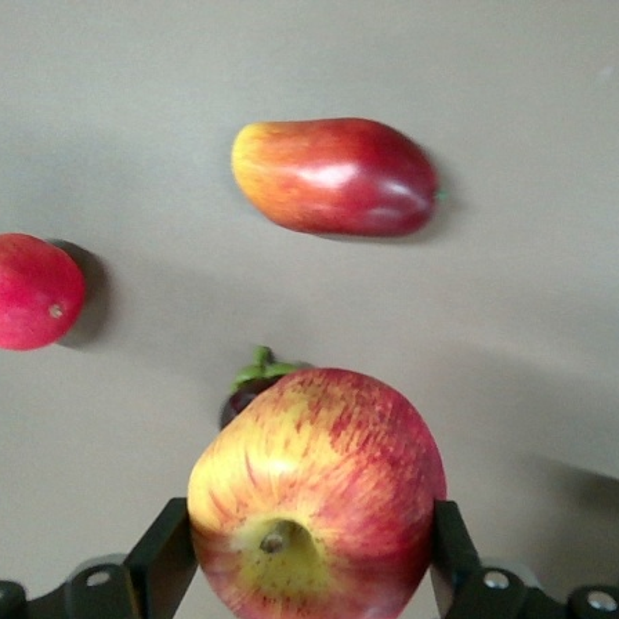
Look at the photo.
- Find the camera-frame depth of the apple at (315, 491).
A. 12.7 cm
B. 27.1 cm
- A
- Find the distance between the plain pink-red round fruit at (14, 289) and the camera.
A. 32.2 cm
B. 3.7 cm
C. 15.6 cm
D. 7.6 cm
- A
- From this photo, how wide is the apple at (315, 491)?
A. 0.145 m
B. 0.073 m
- B
